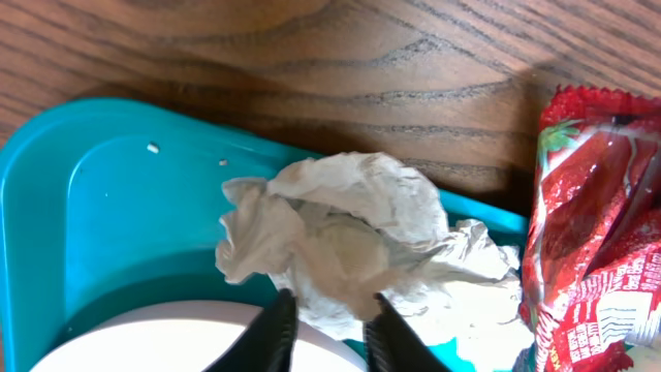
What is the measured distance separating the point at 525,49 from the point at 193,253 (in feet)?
0.477

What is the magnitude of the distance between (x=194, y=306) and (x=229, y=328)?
18 millimetres

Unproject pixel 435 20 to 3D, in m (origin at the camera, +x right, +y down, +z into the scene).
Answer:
(0.034, -0.054, 0.108)

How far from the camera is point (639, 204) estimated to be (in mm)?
91

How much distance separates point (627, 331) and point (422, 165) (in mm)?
110

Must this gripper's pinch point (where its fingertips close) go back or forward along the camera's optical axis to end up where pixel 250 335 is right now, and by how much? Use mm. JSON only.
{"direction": "back", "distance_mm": 29}

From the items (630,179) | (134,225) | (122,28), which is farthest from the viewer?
(134,225)

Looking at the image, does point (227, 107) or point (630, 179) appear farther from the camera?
point (227, 107)

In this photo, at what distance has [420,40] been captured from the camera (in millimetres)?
111

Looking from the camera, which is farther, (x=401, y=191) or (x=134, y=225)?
(x=134, y=225)

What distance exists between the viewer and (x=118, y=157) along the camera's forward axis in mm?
122

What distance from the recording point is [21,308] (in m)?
0.133

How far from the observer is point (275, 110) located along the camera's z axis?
119 millimetres

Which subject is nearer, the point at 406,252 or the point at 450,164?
the point at 406,252

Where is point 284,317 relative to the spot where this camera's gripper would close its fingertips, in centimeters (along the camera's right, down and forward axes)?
(-1.0, -0.4, -1.9)

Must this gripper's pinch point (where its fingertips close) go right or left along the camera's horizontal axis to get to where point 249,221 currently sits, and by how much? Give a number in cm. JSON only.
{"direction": "left", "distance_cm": 2.4}

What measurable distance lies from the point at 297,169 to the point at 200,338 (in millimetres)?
99

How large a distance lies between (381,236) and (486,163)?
5.4 cm

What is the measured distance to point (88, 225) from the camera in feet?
0.437

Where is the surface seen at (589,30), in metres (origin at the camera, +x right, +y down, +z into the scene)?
(0.085, -0.052, 0.109)

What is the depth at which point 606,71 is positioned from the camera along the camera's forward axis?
114 millimetres

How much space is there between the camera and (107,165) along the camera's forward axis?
123 millimetres

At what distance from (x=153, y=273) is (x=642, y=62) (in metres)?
0.201

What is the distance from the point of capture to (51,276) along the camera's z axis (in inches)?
5.41

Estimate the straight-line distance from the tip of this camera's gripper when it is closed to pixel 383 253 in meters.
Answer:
0.023

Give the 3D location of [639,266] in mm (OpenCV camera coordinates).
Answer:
(110, 28, 118)

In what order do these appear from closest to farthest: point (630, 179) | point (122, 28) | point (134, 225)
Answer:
1. point (630, 179)
2. point (122, 28)
3. point (134, 225)
